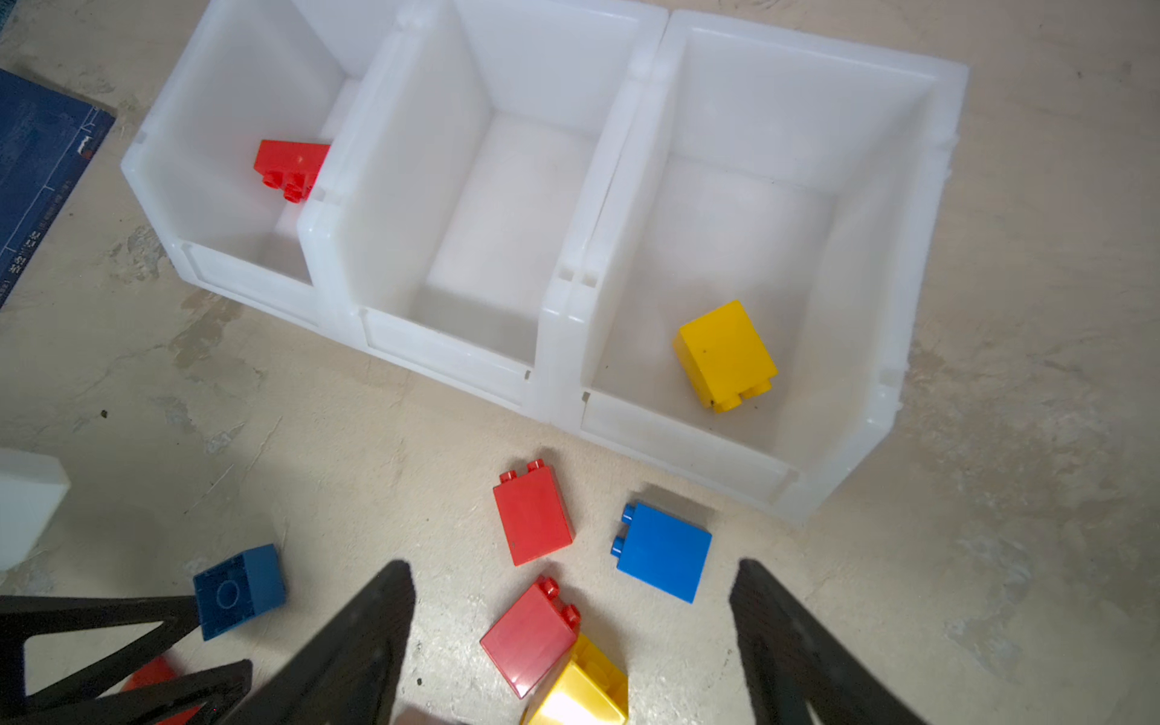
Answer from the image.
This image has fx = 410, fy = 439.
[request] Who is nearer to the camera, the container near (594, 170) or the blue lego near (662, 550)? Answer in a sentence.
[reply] The closer one is the container.
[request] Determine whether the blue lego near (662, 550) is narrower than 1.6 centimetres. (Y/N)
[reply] N.
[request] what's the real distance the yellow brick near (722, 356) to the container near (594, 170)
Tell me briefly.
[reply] Just about 10 centimetres.
